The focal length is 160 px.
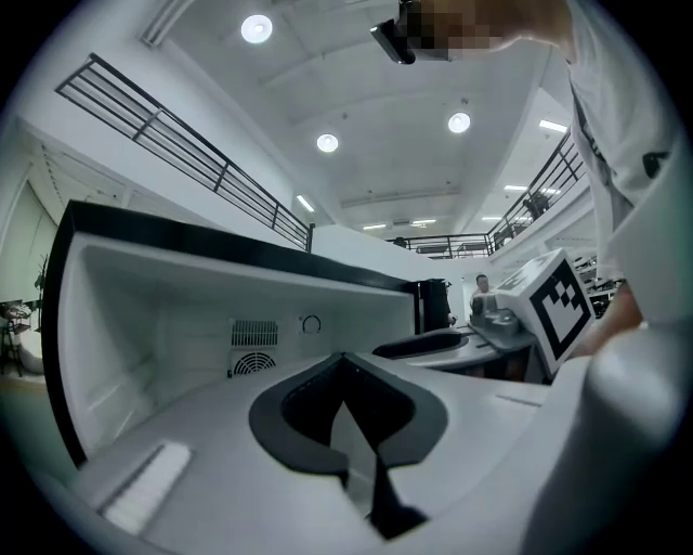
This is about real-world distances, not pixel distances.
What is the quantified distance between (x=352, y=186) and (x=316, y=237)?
2.87m

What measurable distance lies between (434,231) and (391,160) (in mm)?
5082

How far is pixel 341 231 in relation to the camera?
477.0cm

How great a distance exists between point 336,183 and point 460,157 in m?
4.66

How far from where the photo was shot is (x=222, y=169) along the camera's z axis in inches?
89.15

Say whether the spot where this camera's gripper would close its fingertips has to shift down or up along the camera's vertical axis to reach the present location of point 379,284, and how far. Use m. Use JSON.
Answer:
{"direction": "up", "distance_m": 0.040}

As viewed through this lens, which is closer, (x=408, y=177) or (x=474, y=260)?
(x=474, y=260)

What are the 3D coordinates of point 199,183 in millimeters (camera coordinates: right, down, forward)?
(-2094, -1336, 1787)

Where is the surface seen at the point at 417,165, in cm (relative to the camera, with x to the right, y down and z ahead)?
(269.8, -381.9, 483.1)

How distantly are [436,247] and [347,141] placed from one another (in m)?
4.84

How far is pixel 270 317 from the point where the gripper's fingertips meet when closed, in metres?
0.24

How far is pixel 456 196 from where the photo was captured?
5920mm

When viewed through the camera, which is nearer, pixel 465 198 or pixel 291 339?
pixel 291 339

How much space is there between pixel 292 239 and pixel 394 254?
2881 mm

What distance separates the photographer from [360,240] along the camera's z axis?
177.75 inches

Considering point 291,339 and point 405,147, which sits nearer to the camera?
point 291,339

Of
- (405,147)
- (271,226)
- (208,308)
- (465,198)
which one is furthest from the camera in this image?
(465,198)

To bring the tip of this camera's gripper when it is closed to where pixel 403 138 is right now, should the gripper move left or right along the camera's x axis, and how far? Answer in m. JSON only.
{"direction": "right", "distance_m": 1.879}

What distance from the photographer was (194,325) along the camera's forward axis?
21.3cm

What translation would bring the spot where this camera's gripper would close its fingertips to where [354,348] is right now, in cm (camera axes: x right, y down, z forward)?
(2.1, 10.4, 21.3)

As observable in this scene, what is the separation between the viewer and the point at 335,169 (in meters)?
5.29

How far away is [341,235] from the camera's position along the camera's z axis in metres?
4.73

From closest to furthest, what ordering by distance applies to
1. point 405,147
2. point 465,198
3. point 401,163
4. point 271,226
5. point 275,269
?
point 275,269
point 271,226
point 405,147
point 401,163
point 465,198

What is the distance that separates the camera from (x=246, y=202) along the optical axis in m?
2.90

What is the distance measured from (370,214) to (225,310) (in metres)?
8.30

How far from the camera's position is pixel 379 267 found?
4138 millimetres

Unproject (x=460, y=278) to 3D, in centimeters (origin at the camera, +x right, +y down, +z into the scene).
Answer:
(300.5, 11.4, 355.9)
